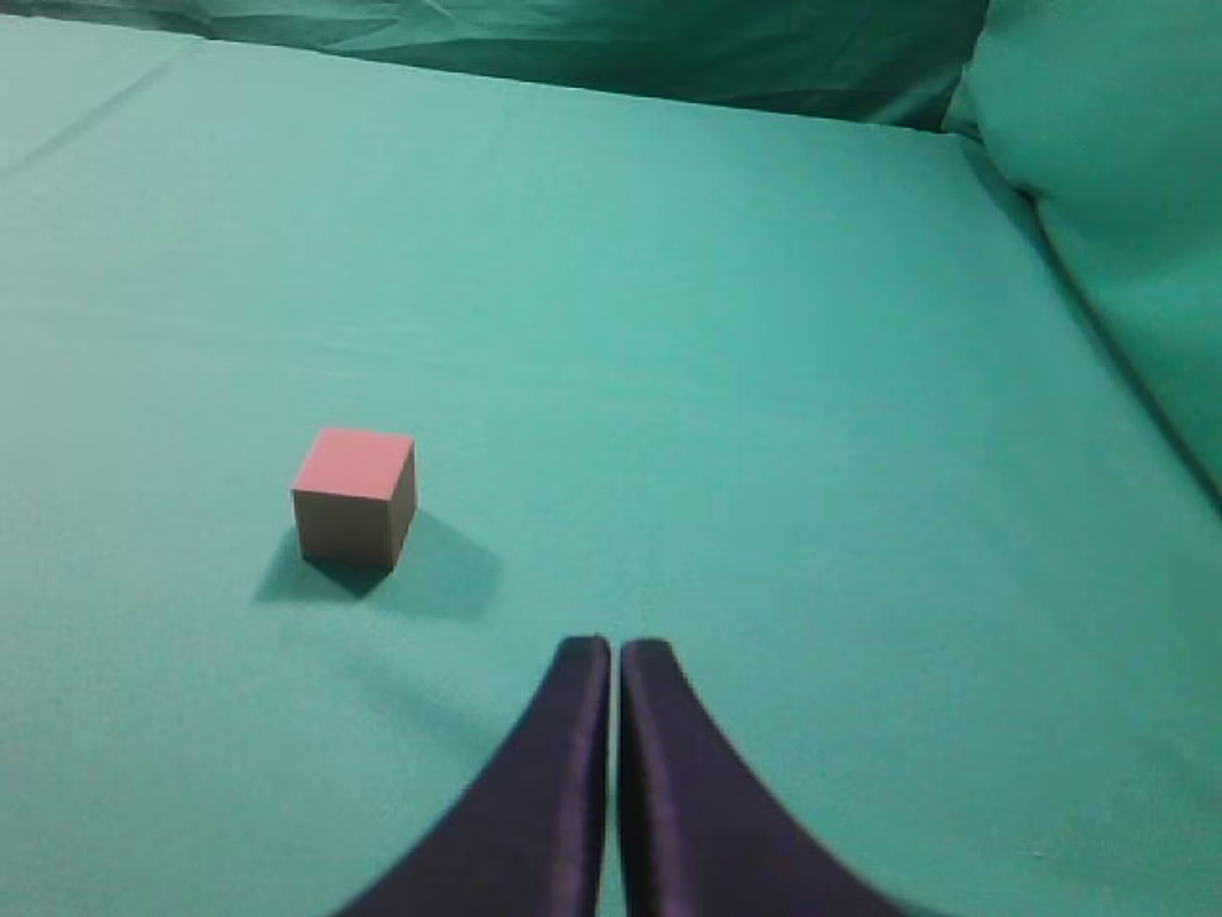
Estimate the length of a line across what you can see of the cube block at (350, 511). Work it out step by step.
Physical span ≈ 4.3 cm
Edges: (339, 564), (368, 430)
Span in pixels = √((368 − 339)² + (564 − 430)²) = 137 px
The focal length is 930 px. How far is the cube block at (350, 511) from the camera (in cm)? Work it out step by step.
Depth = focal length × physical span ÷ span in pixels = 930 × 4.3 ÷ 137 = 29.2 cm
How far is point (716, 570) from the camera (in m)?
0.301
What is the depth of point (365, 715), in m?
0.253
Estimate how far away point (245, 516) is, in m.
0.309
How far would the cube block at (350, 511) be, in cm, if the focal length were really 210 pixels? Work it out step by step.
Depth = focal length × physical span ÷ span in pixels = 210 × 4.3 ÷ 137 = 6.6 cm
